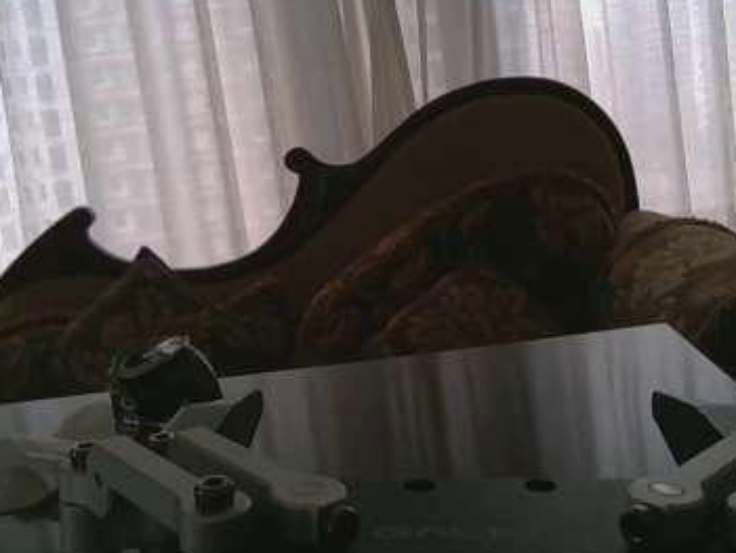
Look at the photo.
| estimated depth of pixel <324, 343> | 1.757 m |
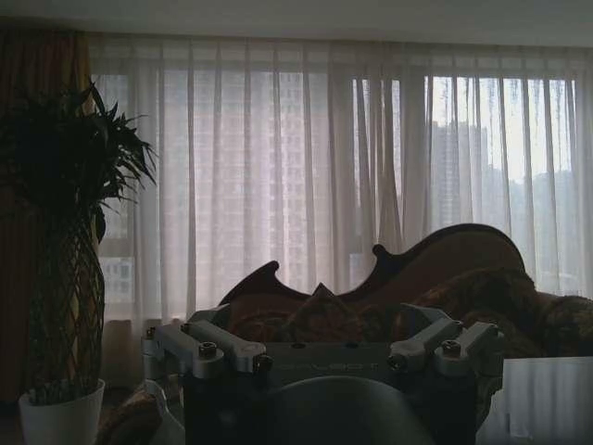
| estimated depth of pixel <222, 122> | 2.447 m |
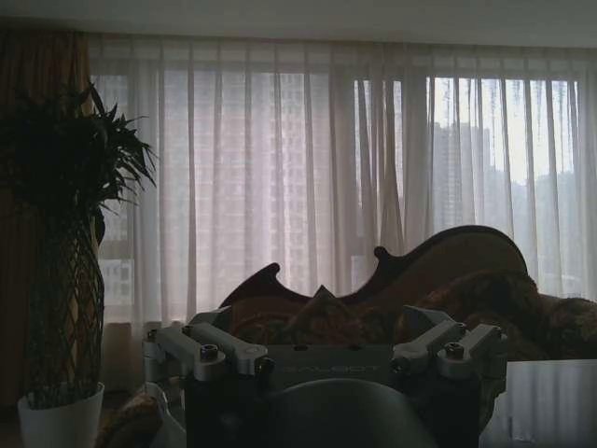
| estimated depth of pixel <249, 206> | 2.444 m |
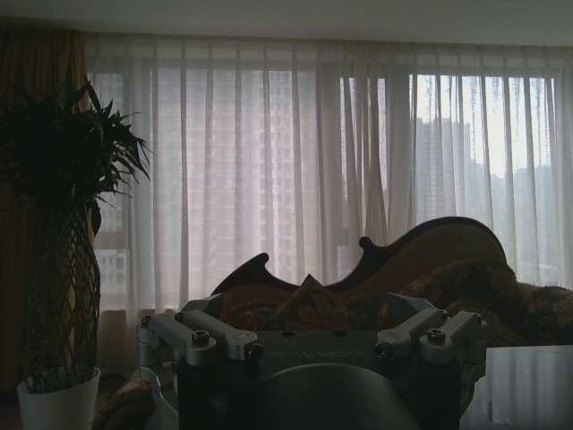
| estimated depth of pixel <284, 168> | 2.477 m |
